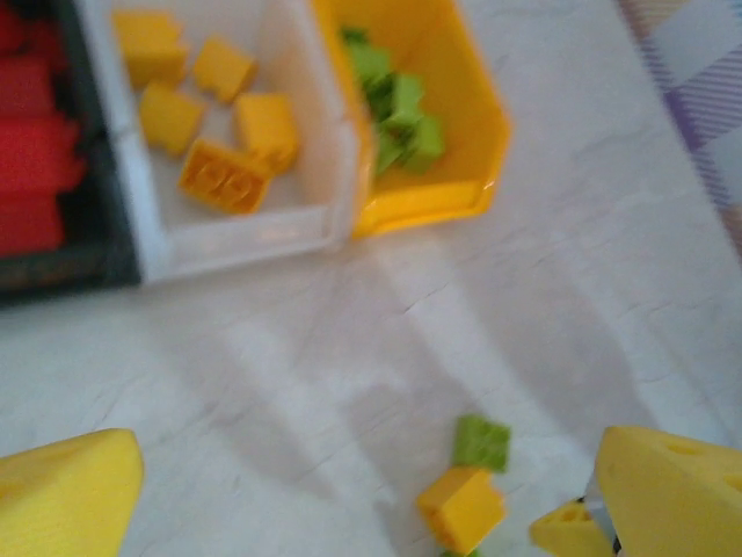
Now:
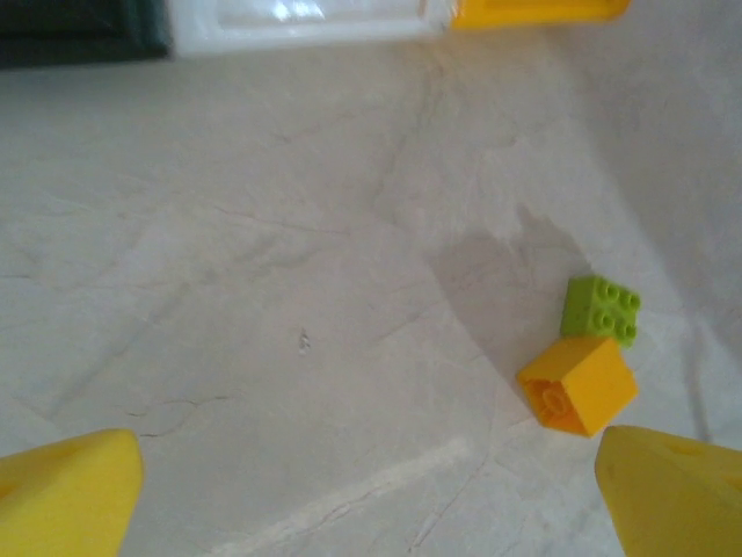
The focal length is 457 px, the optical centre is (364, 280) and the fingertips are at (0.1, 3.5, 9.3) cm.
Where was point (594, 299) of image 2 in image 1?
[472, 436]
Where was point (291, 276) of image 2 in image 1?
[229, 431]
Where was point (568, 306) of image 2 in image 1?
[456, 440]
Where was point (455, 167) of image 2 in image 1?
[361, 333]
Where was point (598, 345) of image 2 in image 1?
[471, 476]
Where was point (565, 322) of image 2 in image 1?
[454, 453]
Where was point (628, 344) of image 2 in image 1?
[502, 471]
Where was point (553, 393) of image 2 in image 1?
[439, 517]
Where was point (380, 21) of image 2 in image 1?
[296, 243]
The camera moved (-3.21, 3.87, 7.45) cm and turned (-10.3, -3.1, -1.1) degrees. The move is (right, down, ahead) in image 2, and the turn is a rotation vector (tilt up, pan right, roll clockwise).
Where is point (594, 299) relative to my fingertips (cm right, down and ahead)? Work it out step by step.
In image 1: (472, 436)
Lens distortion: small
Without the rotation = (472, 436) rotated by (10.3, 3.1, 1.1) degrees = (491, 352)
Shift in x = 491 - 594 = -103 px
Pixels from centre = 491 - 364 = 127 px
Depth = (focal length * move right - pixels from centre * move ahead) / shift = (457 * (-3.21) - 127 * 7.45) / (-103) = (-1466.97 - 946.15) / (-103) = -2413.12 / (-103) = 23.4 cm
Right of the camera = (x - centre x) * depth / focal length = (594 - 364) * 23.4 / 457 = 11.8 cm
Down from the camera = (y - centre y) * depth / focal length = (299 - 280) * 23.4 / 457 = 1.0 cm
From the fingertips = (right, down, depth) - fingertips = (11.8, 1.0, 23.4) - (0.1, 3.5, 9.3) = (11.7, -2.5, 14.1) cm
Would closing now pinch that exact spot? no
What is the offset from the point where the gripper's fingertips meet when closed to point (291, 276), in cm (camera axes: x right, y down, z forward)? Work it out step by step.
In image 1: (229, 431)
Lens distortion: small
Without the rotation = (229, 431) rotated by (10.3, 3.1, 1.1) degrees = (258, 340)
Shift in y = 340 - 276 = 64 px
Pixels from centre = 340 - 280 = 60 px
Depth = (focal length * move down - pixels from centre * move ahead) / shift = (457 * 3.87 - 60 * 7.45) / 64 = (1768.59 - 447) / 64 = 1321.59 / 64 = 20.6 cm
Right of the camera = (x - centre x) * depth / focal length = (291 - 364) * 20.6 / 457 = -3.3 cm
Down from the camera = (y - centre y) * depth / focal length = (276 - 280) * 20.6 / 457 = -0.2 cm
From the fingertips = (right, down, depth) - fingertips = (-3.3, -0.2, 20.6) - (0.1, 3.5, 9.3) = (-3.4, -3.7, 11.3) cm
Would closing now pinch that exact spot? no
